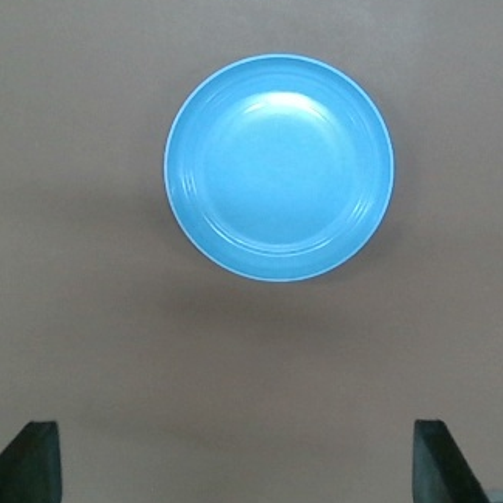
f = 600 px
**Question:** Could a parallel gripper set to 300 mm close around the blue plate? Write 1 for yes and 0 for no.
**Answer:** 1

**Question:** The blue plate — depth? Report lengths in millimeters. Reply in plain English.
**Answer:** I'd estimate 534 mm.

